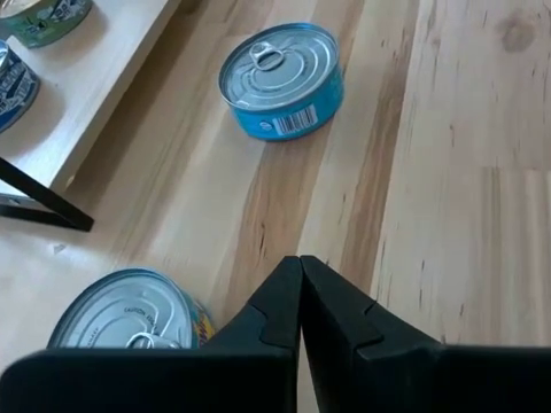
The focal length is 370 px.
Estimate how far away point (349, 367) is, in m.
0.062
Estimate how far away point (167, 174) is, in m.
0.278
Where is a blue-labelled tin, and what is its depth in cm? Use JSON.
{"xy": [280, 80], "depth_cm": 24.5}
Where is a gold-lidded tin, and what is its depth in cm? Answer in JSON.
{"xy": [40, 21], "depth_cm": 33.6}
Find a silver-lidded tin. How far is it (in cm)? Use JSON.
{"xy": [132, 311], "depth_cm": 19.2}
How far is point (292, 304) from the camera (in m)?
0.074
